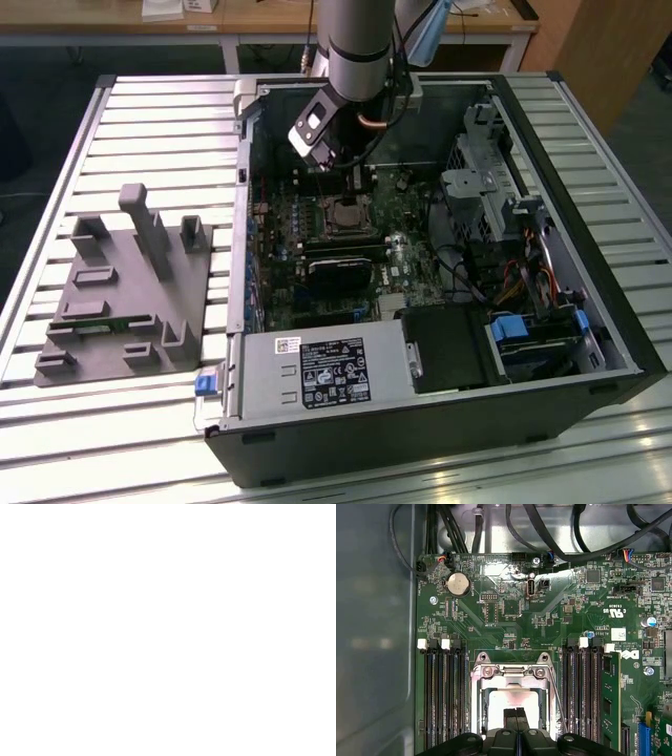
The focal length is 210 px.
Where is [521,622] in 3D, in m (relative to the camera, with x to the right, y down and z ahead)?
(0.016, -0.009, 0.190)

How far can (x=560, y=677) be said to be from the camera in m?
0.18

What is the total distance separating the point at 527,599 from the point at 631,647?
10.3 cm

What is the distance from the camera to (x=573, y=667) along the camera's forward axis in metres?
0.18

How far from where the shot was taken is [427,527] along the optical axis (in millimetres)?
211

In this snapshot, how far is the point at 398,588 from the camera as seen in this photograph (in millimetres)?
168

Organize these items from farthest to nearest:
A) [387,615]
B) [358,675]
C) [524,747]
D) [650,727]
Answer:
[650,727] → [387,615] → [358,675] → [524,747]

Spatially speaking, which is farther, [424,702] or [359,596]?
[424,702]

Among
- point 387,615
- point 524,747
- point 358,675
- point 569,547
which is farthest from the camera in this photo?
point 569,547

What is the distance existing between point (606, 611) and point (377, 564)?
0.19 metres

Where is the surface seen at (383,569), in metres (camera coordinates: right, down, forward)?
(-0.085, -0.045, 0.147)

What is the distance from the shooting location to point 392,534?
15.2 centimetres

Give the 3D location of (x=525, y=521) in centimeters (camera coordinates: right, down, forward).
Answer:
(2.2, -11.0, 20.6)

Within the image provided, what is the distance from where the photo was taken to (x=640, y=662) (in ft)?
0.61

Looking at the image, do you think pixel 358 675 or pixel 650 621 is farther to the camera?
pixel 650 621

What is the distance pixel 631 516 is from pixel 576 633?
0.11 meters

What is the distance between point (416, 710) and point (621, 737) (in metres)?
0.18

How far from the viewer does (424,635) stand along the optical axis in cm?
19.3

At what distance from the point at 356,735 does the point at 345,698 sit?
2.6cm

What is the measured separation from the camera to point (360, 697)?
0.12 m

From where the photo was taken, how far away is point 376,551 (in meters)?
0.14

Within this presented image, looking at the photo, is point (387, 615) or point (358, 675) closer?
point (358, 675)

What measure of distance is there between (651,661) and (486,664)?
147 millimetres
